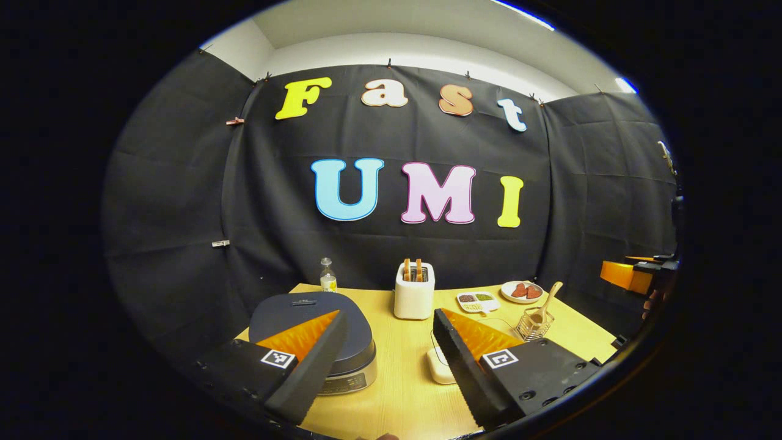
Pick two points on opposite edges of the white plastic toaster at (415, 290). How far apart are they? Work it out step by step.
Physical span ≈ 11.9 cm
Opposite edges: (394, 289), (433, 291)
Span in pixels = √((433 - 394)² + (291 - 289)²) = 39 px
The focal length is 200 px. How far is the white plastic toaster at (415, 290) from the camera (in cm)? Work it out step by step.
Depth = focal length · physical span / span in pixels = 200 · 11.9 / 39 = 61.0 cm
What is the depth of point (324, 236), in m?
0.823
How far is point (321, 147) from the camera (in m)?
0.811
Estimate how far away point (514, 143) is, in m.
0.784
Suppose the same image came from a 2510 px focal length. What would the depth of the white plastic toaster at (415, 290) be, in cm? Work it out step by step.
Depth = focal length · physical span / span in pixels = 2510 · 11.9 / 39 = 765.9 cm
